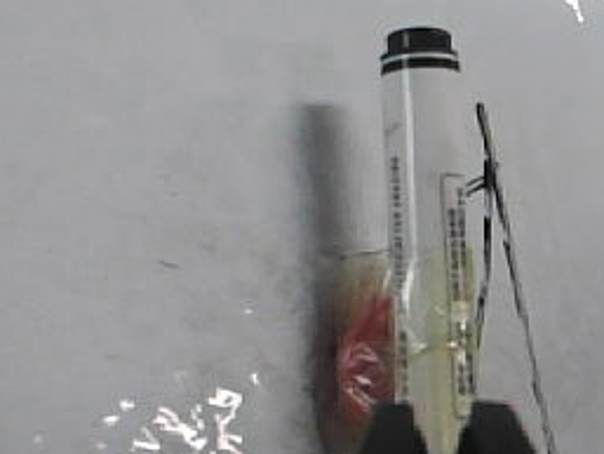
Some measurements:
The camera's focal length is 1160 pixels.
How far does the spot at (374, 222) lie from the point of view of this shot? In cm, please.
Around 23.8cm.
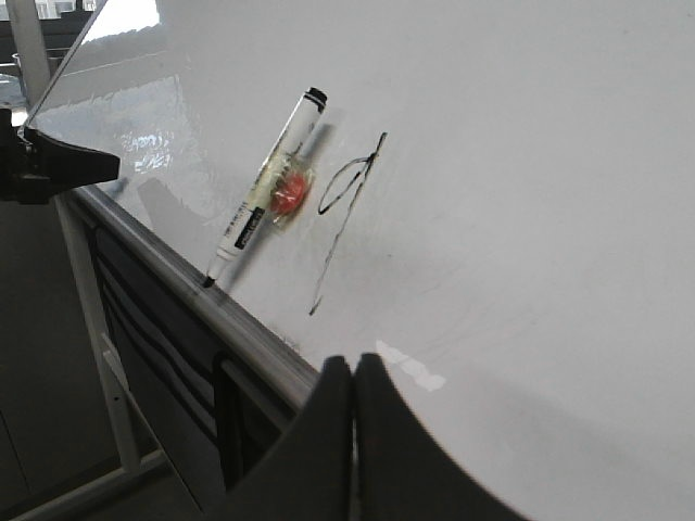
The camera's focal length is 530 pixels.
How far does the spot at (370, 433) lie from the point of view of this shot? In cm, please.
Around 8.0cm.
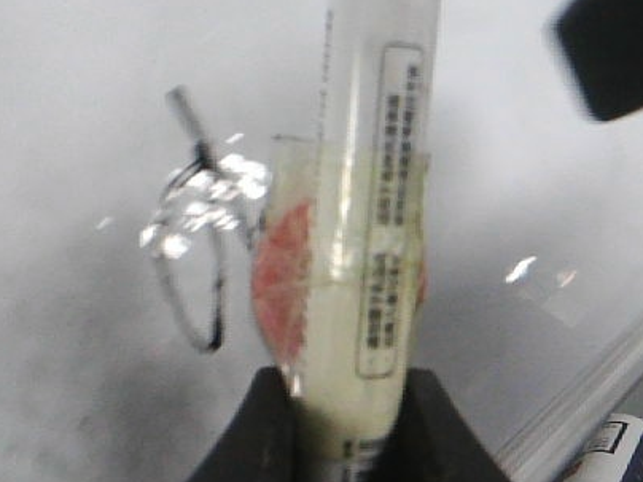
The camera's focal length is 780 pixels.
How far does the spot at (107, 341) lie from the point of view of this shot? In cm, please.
Around 15.9cm.
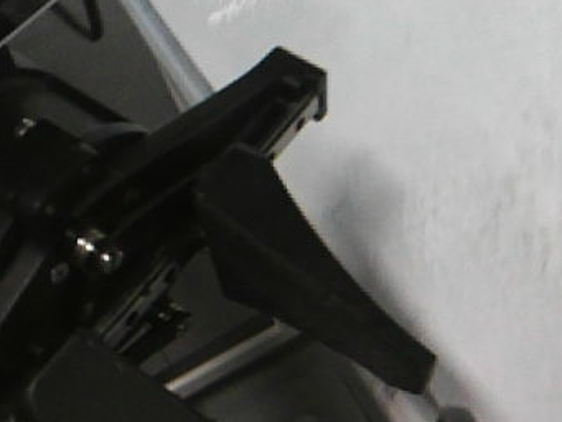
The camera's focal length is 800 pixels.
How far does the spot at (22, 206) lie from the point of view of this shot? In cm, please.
Around 18.5cm.
